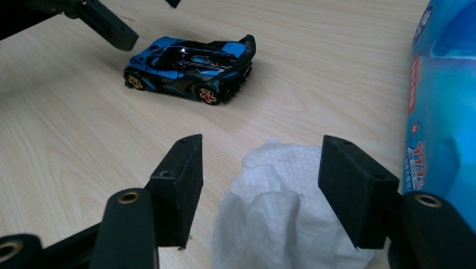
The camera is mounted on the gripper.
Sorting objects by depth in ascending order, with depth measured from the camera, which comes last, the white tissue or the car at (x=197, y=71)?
The car
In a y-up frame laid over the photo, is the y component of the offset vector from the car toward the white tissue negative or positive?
Negative
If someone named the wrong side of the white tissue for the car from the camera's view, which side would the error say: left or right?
Right
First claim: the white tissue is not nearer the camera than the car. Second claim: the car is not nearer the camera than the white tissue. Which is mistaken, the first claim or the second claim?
The first claim
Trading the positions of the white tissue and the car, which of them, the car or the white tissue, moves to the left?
The white tissue
